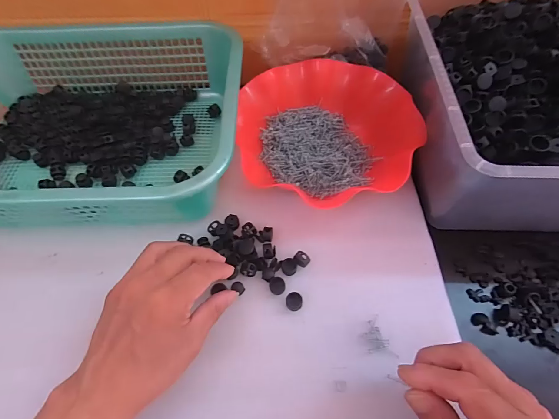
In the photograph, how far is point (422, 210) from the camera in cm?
37.8

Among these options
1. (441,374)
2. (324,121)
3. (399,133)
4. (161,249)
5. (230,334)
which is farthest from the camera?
(324,121)

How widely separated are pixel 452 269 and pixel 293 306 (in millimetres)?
185

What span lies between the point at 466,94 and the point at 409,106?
7.0 cm

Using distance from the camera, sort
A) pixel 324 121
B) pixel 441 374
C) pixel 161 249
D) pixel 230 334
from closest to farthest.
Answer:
pixel 441 374
pixel 161 249
pixel 230 334
pixel 324 121

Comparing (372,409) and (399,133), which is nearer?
(372,409)

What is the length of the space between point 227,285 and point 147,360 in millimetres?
120

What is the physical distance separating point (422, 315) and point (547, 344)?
123 millimetres

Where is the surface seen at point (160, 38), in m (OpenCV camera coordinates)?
(-0.167, -0.241, 0.445)

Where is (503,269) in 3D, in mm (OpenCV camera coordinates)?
(248, 67, 350)

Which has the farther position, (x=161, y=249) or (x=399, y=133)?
(x=399, y=133)

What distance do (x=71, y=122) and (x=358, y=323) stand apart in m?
0.46

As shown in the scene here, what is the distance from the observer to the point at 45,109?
1.531 ft

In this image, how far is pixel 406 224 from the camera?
0.36m

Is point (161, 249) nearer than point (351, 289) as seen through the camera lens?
Yes

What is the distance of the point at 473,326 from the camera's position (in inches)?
12.69

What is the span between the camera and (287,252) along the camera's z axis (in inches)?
13.76

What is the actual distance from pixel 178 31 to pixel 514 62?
0.41m

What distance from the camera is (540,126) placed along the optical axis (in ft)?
0.97

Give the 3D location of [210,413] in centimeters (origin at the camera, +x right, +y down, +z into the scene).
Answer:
(-6.0, 17.7, 27.5)

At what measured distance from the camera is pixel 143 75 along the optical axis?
482mm

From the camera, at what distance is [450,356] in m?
0.22

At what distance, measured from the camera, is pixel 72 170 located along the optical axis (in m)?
0.41
